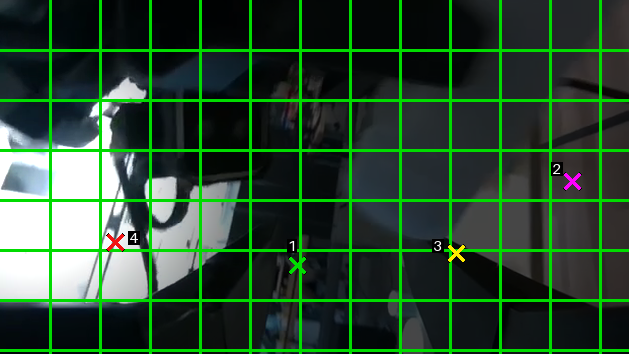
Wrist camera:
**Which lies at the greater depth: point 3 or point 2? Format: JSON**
{"answer": "point 2"}

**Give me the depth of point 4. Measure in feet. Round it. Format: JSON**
{"answer_ft": 10}

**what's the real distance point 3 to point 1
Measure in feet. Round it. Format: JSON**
{"answer_ft": 10}

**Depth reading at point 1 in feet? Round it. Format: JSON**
{"answer_ft": 10}

